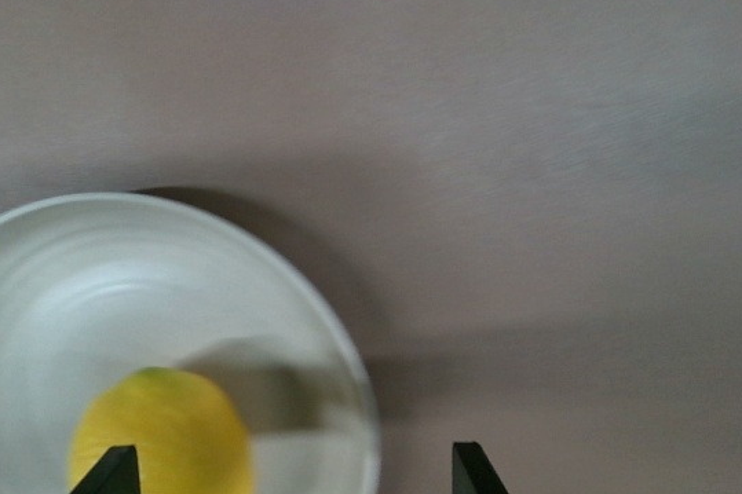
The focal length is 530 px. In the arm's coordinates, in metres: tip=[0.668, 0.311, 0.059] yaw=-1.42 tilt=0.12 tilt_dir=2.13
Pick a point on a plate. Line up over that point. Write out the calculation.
Plate: pixel (28, 296)
Spot straight below the gripper: (319, 381)
Gap right in the picture ≈ -0.119 m
Gap up in the picture ≈ 0.035 m
Picture right, in the arm's axes = (cos(yaw), sin(yaw)) = (cos(-1.42), sin(-1.42)) = (0.150, -0.989)
Picture up, in the arm's axes = (-sin(yaw), cos(yaw)) = (0.989, 0.150)
Move = gap right × picture right + gap up × picture up = -0.119 × (0.150, -0.989) + 0.035 × (0.989, 0.150) = (0.017, 0.123) m
New position = tip + move = (0.668, 0.311) + (0.017, 0.123) = (0.685, 0.434) m
Length of the move = √(0.017² + 0.123²) = 0.124 m
Lined up before moving (within 0.02 m)? 0.124 ≥ 0.02, so no
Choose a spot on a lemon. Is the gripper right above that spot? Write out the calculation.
Lemon: pixel (164, 468)
Spot straight below the gripper: (319, 381)
Gap right in the picture ≈ -0.048 m
Gap up in the picture ≈ -0.014 m
Picture right, in the arm's axes = (cos(yaw), sin(yaw)) = (cos(-1.42), sin(-1.42)) = (0.150, -0.989)
Picture up, in the arm's axes = (-sin(yaw), cos(yaw)) = (0.989, 0.150)
Move = gap right × picture right + gap up × picture up = -0.048 × (0.150, -0.989) + (-0.014) × (0.989, 0.150) = (-0.021, 0.045) m
New position = tip + move = (0.668, 0.311) + (-0.021, 0.045) = (0.647, 0.356) m
Length of the move = √((-0.021)² + 0.045²) = 0.050 m
Lined up (within 0.02 m)? 0.050 ≥ 0.02, so no
